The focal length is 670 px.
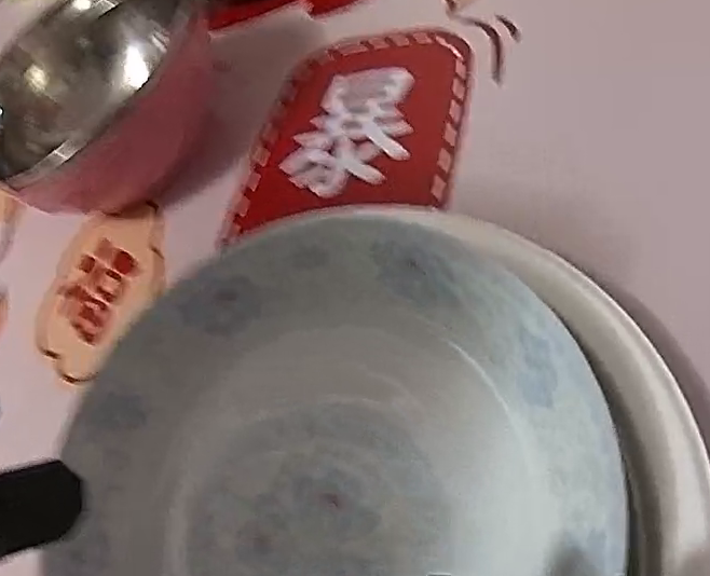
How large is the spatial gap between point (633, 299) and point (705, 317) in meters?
0.023

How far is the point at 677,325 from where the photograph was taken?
0.178m

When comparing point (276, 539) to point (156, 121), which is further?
point (156, 121)

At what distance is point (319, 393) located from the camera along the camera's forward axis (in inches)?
7.75

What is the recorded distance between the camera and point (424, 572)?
0.158 meters

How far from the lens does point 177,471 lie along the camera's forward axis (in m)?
0.206

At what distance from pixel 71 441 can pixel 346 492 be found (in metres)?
0.099

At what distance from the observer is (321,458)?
7.37 inches

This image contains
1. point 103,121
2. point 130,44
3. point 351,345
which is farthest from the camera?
point 130,44

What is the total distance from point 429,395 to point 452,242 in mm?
43

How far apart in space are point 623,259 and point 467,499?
0.092 metres

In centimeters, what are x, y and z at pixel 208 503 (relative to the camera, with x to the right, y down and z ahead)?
(-4.8, 6.4, 19.7)

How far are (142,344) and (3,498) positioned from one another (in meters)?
0.093

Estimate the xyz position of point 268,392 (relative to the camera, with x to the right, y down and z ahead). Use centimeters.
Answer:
(-2.8, 3.1, 20.4)

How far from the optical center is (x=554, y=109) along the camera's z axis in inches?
9.51

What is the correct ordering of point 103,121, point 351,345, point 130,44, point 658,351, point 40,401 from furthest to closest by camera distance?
point 130,44
point 40,401
point 103,121
point 351,345
point 658,351

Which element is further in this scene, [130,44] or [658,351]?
[130,44]

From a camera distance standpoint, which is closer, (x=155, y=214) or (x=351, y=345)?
(x=351, y=345)

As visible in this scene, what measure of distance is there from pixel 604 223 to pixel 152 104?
182 mm

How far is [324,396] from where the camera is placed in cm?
19.6

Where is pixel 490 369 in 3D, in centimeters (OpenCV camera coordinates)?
(3.6, 2.2, 17.2)

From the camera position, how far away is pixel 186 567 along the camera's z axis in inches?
7.55

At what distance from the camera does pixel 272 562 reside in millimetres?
178
